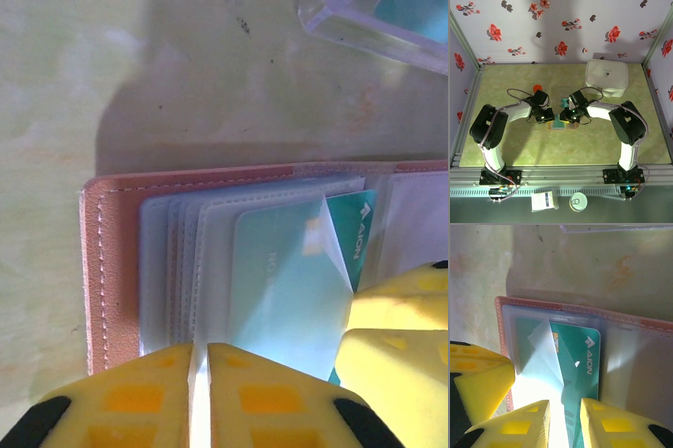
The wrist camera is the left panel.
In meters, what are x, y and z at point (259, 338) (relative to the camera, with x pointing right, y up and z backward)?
(0.009, -0.031, -0.101)

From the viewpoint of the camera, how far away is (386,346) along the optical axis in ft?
0.317

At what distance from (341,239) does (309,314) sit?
0.024m

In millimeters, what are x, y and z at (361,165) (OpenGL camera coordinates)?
(43, 18, -118)

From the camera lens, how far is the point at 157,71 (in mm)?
79

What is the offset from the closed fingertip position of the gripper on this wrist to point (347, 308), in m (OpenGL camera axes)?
(0.045, 0.003, -0.024)

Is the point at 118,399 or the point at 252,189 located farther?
the point at 252,189

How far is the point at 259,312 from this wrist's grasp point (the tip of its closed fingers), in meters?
0.017

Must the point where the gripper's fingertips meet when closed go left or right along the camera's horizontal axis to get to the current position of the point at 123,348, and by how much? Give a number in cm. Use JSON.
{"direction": "left", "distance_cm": 1.8}

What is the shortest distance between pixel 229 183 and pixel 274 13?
43 millimetres

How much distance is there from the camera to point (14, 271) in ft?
0.246

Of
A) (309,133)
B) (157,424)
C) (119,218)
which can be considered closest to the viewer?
(157,424)

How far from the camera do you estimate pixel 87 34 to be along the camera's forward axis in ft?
0.228

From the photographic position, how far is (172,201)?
80 mm

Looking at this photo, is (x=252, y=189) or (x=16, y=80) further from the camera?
(x=252, y=189)

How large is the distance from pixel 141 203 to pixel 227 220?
0.020 metres

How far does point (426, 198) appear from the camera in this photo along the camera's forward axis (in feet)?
0.454

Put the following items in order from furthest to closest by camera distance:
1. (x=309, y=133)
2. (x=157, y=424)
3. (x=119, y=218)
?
1. (x=309, y=133)
2. (x=119, y=218)
3. (x=157, y=424)

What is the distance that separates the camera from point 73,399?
6.2 centimetres

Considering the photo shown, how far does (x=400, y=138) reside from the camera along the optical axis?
0.132 meters

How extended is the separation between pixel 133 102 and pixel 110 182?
19 millimetres

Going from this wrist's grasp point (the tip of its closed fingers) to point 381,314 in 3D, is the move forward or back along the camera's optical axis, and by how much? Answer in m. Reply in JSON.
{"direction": "forward", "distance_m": 0.025}

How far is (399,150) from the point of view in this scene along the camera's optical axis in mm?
134

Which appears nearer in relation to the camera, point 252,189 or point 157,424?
point 157,424

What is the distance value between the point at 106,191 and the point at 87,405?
0.040 metres

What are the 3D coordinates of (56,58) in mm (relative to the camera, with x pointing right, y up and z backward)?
(-32, 32, -68)
